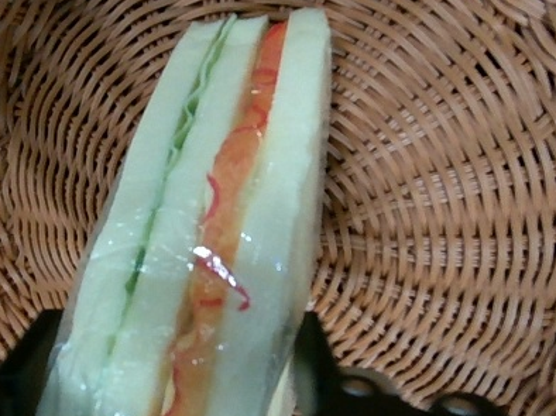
> Find the distance between the spot located at (202, 288) and the camera. No need to be exact.
12 cm.
> Can you tell me which is farther away, pixel (237, 182) or the round reddish-brown wicker basket located at (442, 105)?
The round reddish-brown wicker basket located at (442, 105).
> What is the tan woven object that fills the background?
It is a wicker basket.
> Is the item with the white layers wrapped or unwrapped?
Wrapped in clear plastic
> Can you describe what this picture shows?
A plastic-wrapped sandwich with white layers and green and orange fillings lies in a woven wicker basket, with dark gripper parts at the bottom edge.
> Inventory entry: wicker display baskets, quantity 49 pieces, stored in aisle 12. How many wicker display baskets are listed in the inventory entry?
49 pieces
